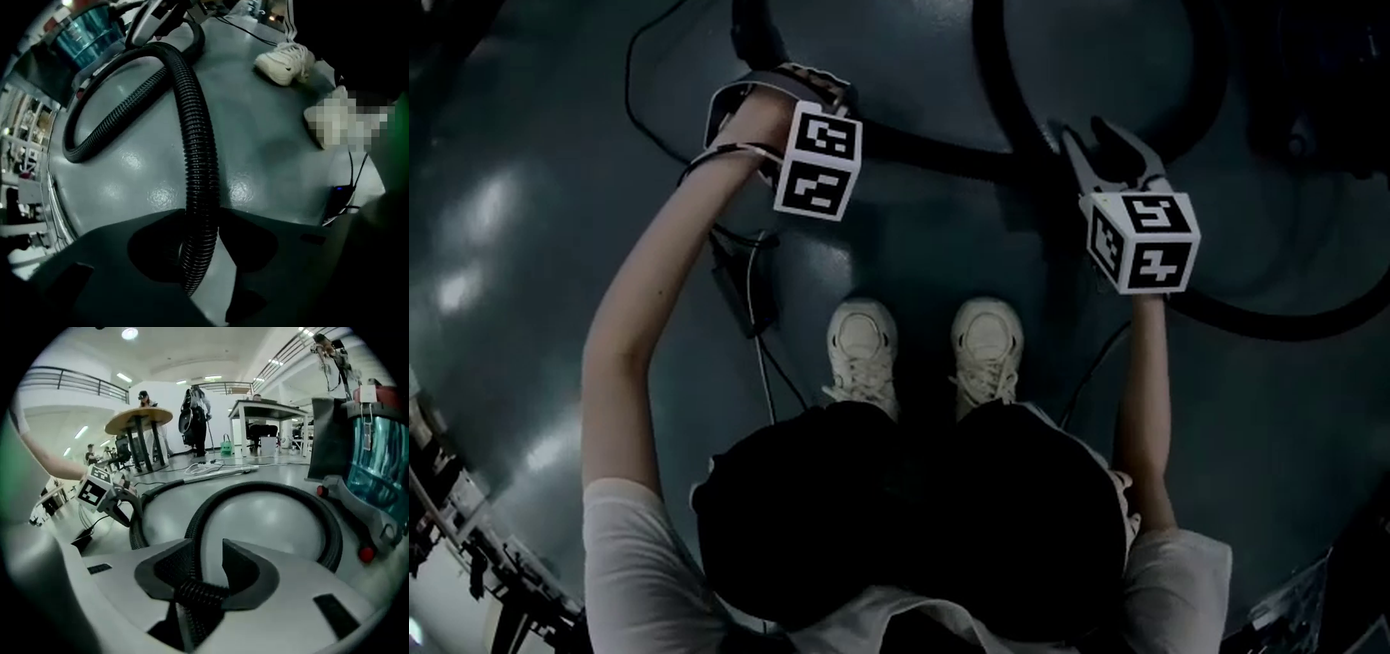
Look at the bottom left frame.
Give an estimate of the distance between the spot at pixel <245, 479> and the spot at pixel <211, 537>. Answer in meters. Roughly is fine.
0.38 meters
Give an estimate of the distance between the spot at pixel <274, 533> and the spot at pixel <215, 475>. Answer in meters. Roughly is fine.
0.45 meters
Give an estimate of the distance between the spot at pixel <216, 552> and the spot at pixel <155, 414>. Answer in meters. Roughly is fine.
1.41 meters
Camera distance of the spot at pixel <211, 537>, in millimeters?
217 millimeters
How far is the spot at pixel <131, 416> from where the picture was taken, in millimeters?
716 millimeters
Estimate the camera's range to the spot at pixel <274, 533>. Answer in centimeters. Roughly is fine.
19 centimeters
